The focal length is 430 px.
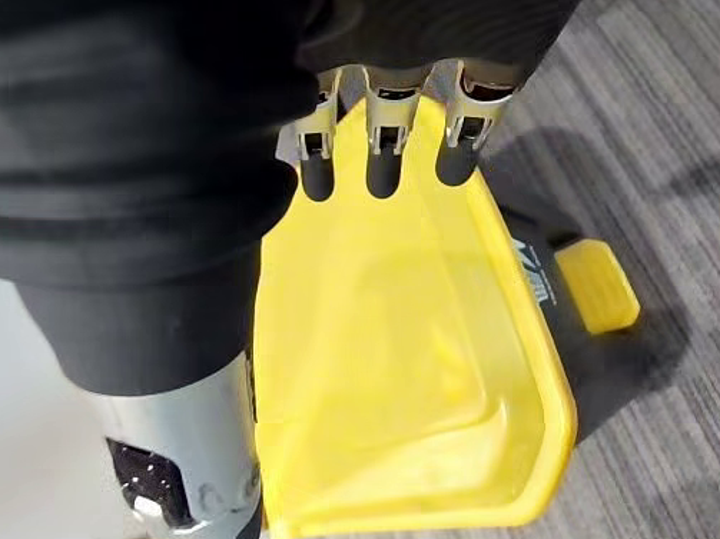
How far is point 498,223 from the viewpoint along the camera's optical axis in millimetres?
276

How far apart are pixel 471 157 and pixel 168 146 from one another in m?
0.130

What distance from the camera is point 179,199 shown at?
49 millimetres

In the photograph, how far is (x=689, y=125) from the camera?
53.8 cm

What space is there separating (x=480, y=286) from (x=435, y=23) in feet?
0.699

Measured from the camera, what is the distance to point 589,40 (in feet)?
2.026

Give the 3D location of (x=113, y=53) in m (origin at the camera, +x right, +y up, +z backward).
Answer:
(-0.023, 0.020, -0.039)

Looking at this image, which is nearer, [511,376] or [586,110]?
[511,376]

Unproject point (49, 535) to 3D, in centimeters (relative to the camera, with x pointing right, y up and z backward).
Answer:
(-23.8, -20.5, -30.4)

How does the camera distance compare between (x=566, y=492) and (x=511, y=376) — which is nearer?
(x=511, y=376)

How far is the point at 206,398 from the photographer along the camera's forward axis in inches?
2.34

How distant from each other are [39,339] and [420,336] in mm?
334

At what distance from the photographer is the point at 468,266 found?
0.274 meters

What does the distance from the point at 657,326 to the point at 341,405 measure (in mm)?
431

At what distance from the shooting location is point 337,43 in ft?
0.229

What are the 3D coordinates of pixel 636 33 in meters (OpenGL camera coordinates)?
(0.343, 0.295, -0.580)

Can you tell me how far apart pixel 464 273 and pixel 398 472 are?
142mm

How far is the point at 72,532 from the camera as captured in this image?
0.314m

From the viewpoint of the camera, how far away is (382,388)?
0.303 meters

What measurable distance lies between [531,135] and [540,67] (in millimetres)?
96

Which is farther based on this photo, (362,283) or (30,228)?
(362,283)

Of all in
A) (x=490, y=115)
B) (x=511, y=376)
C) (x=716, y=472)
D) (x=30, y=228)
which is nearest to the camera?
(x=30, y=228)

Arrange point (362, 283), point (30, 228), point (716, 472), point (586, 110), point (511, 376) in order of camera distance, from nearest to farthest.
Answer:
1. point (30, 228)
2. point (511, 376)
3. point (362, 283)
4. point (716, 472)
5. point (586, 110)
